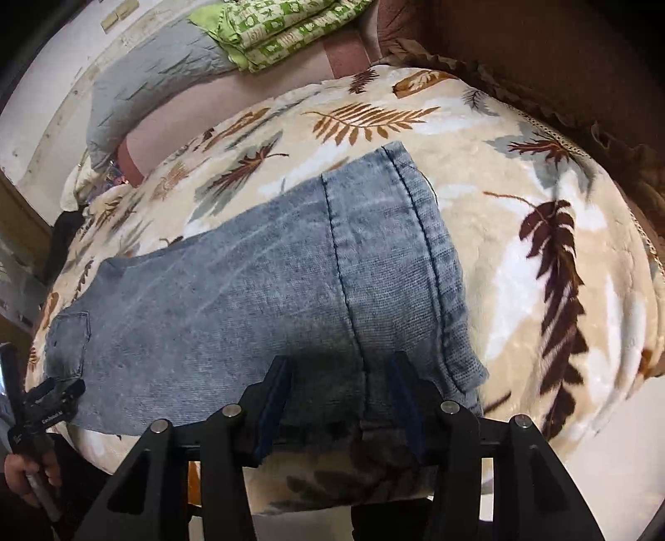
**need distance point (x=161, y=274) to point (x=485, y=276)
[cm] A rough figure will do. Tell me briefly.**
Roughly 27 cm.

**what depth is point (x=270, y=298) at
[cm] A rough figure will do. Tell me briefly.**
14 cm from the camera.

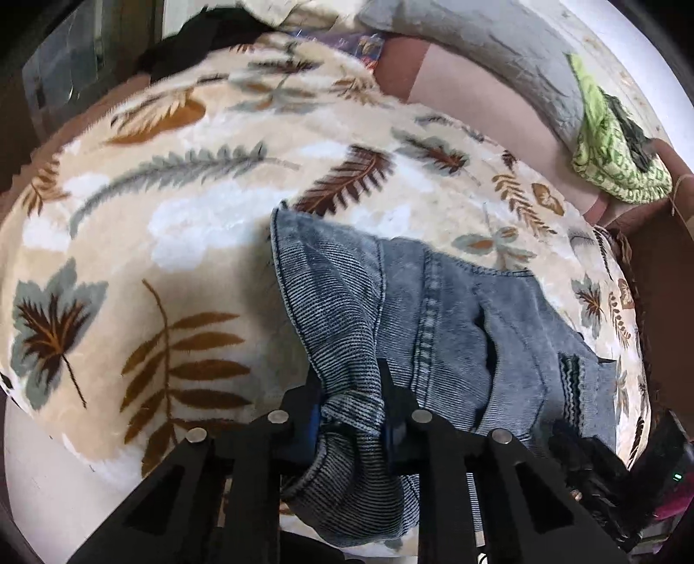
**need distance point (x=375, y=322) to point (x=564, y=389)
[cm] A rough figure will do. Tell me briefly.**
Roughly 26 cm.

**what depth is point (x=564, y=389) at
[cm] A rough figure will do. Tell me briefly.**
21 cm from the camera.

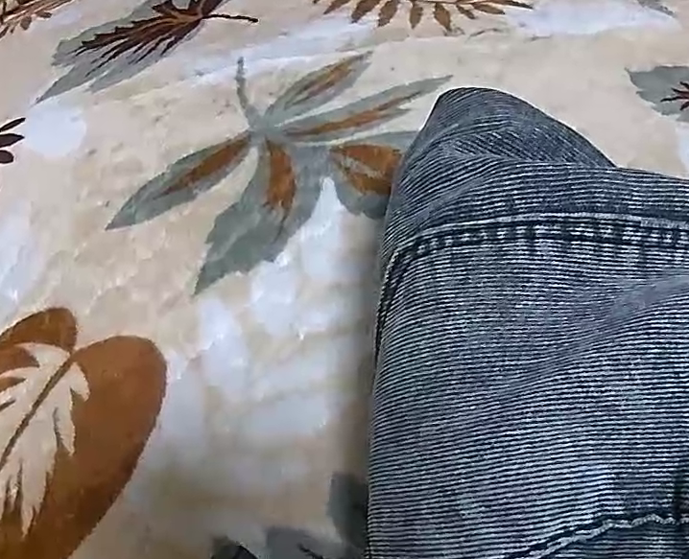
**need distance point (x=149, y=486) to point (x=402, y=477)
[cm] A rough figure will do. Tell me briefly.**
Roughly 9 cm.

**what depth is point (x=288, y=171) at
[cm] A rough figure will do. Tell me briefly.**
27 cm from the camera.

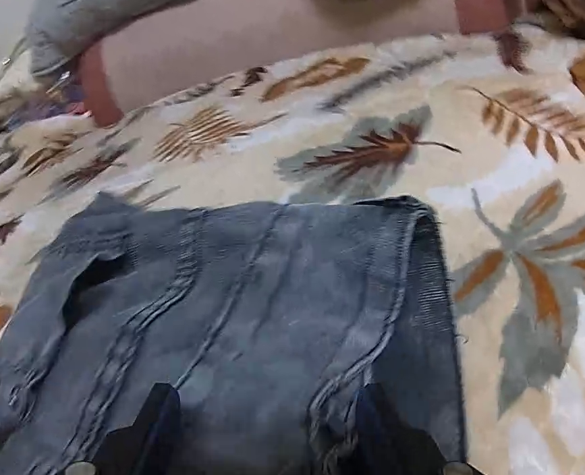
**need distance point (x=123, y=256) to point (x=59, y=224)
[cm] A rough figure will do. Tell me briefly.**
Roughly 27 cm.

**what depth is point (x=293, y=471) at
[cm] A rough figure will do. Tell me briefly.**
11 cm from the camera.

